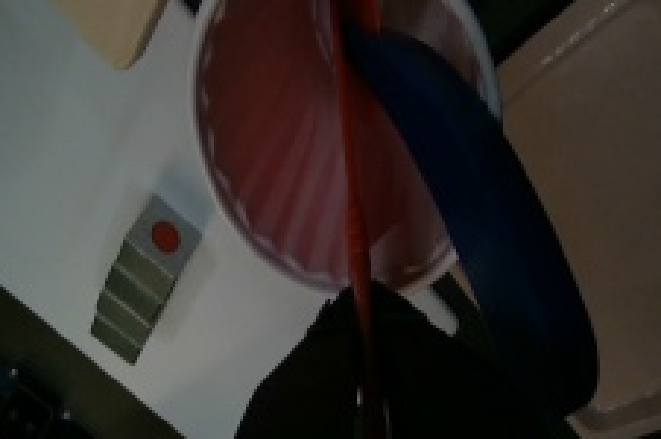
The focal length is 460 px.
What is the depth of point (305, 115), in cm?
21.2
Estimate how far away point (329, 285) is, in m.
0.19
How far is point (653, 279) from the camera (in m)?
0.28
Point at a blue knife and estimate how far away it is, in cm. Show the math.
Pixel: (478, 235)
Edges: (447, 226), (530, 184)
Span in the image = √((530 − 447)² + (226 − 184)²) = 93 px
True span ≈ 2.6 cm
Distance from the camera = focal length × true span ÷ span in the image = 460 × 2.6 ÷ 93 = 12.9 cm
